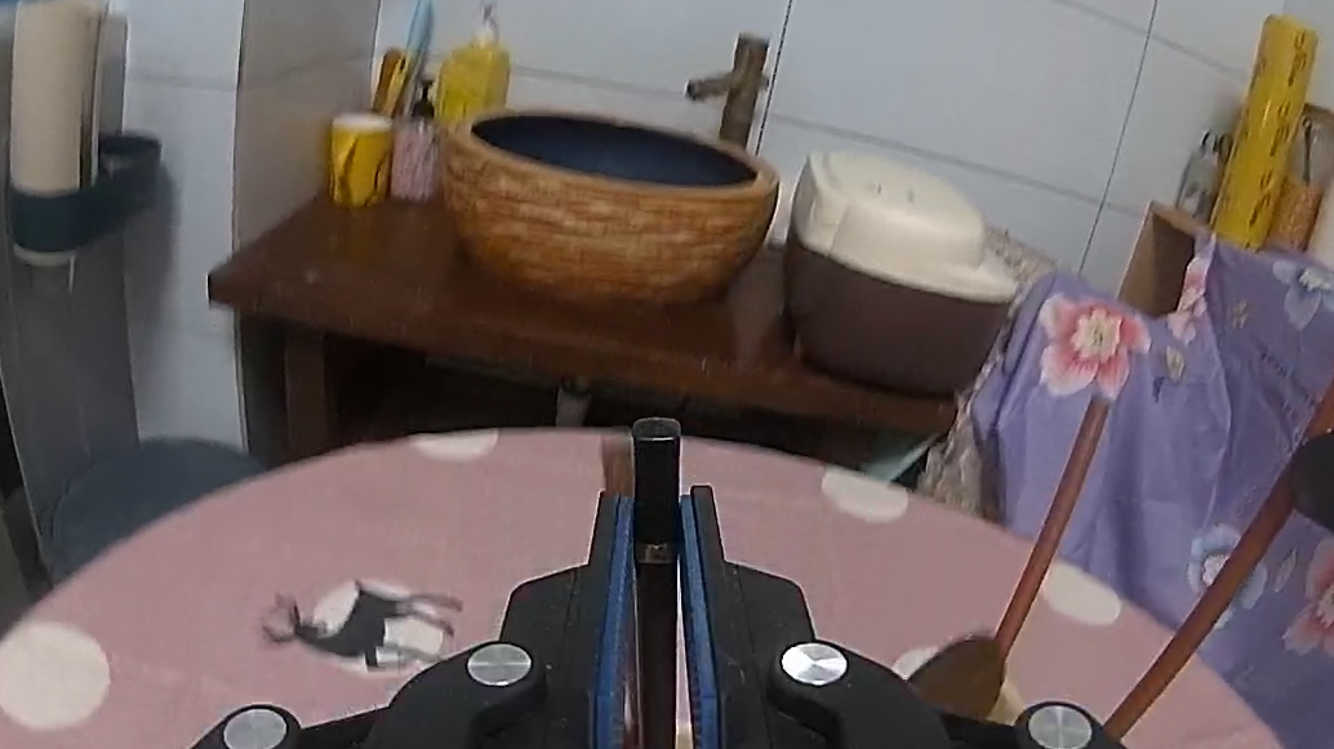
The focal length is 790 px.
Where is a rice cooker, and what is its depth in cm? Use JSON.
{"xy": [894, 280], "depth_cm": 69.2}
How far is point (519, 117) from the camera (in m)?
0.971
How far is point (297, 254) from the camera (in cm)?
80.5
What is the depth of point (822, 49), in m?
1.088
